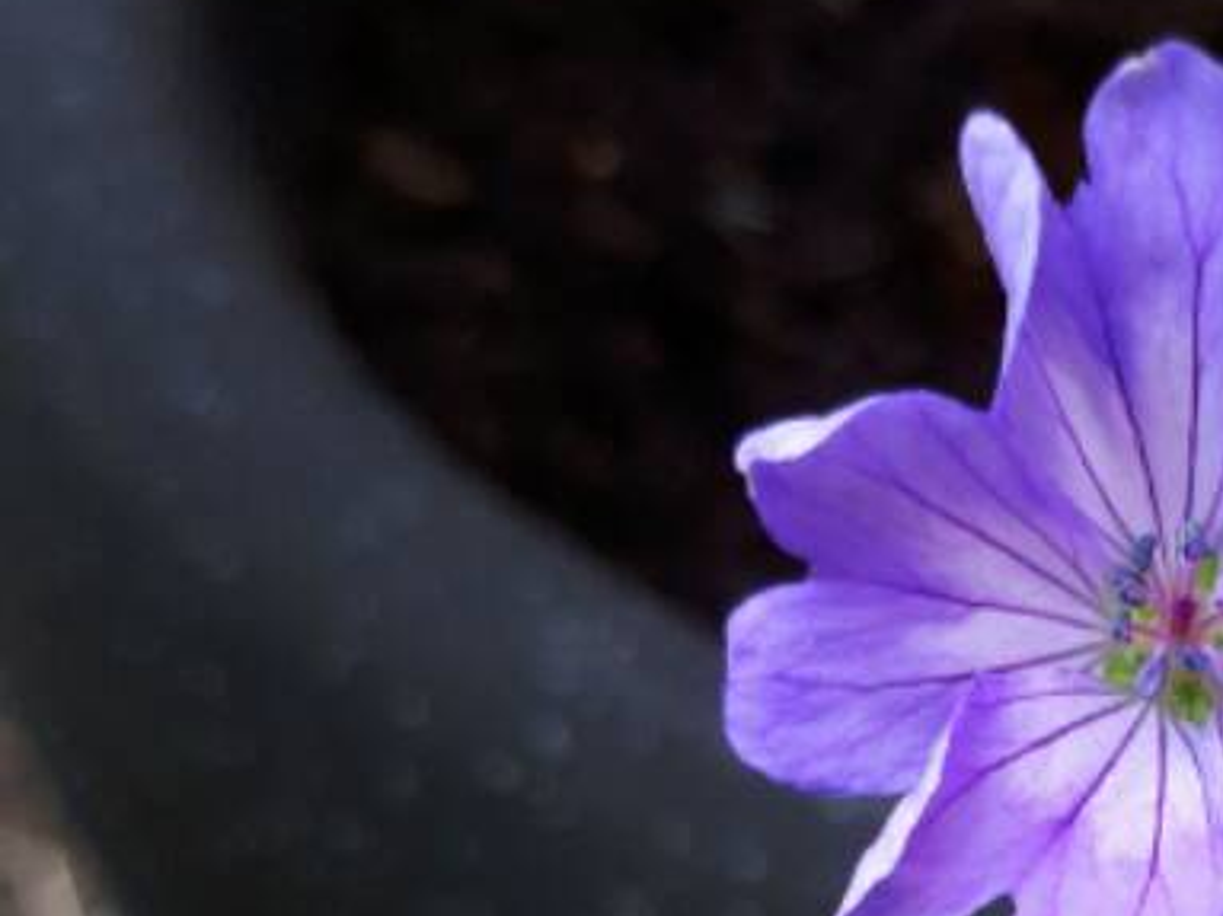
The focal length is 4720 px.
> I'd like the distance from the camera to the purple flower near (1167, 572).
5.8 in
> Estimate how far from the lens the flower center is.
5.8 in
